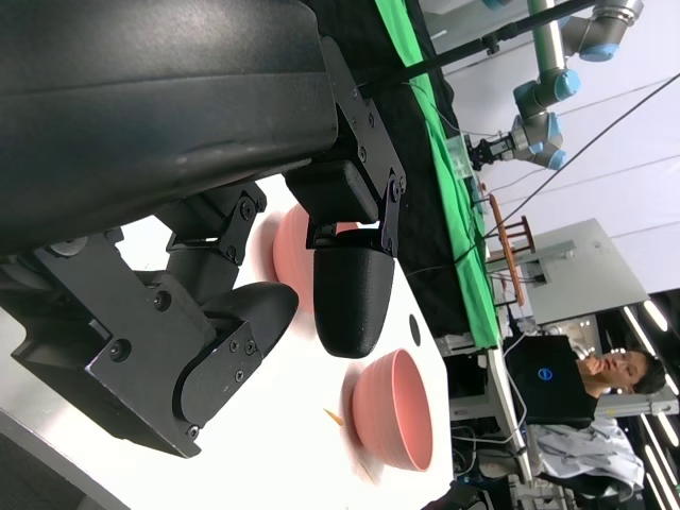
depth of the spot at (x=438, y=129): 111.7 cm
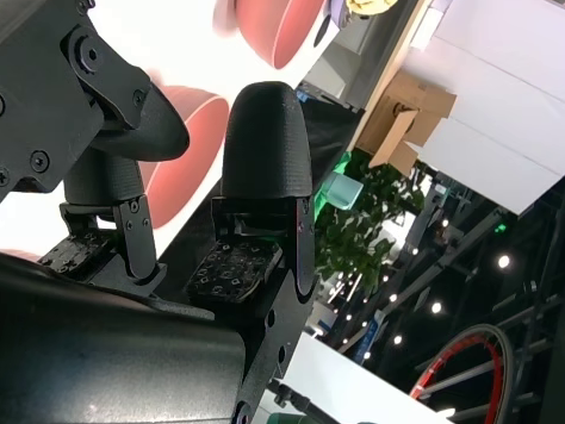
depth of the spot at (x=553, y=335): 387.0 cm
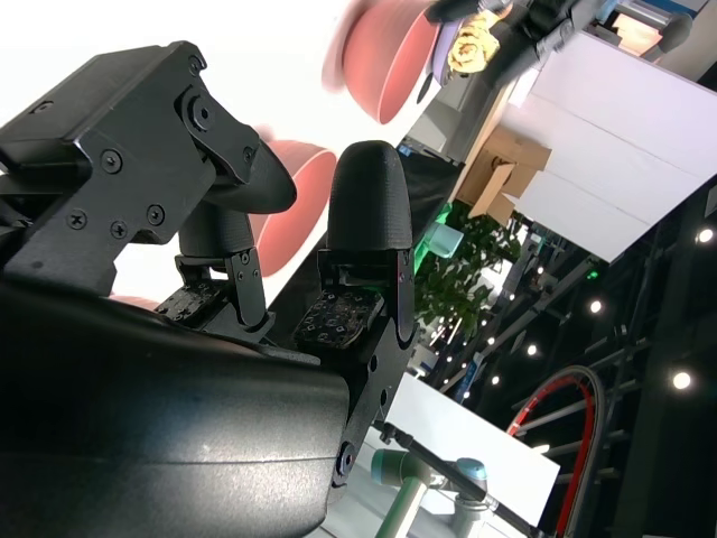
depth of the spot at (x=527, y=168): 224.7 cm
